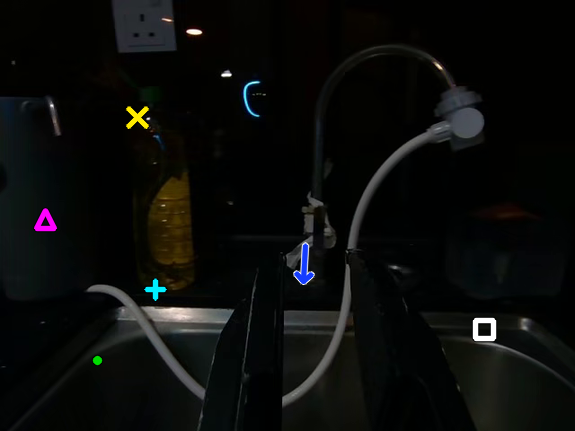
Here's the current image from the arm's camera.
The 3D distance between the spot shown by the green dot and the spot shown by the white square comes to 45.6 cm.
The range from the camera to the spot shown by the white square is 43.8 cm.
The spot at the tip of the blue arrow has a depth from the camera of 50.2 cm.
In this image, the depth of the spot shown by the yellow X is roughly 45.2 cm.
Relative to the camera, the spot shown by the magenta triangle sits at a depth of 42.0 cm.
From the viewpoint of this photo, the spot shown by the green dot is 39.7 cm away.
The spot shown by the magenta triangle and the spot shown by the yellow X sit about 16.3 cm from each other.
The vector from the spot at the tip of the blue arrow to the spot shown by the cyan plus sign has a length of 20.2 cm.
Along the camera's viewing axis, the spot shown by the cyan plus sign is 48.9 cm out.
